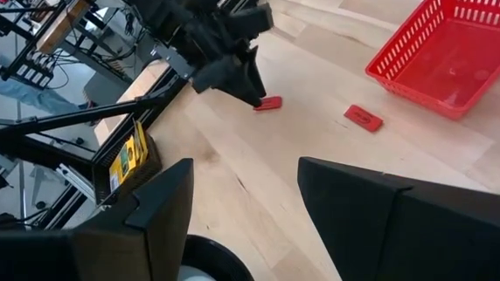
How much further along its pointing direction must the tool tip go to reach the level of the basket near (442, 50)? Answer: That'd be 27.4 centimeters.
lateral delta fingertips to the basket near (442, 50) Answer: 27.1 centimeters right, more or less.
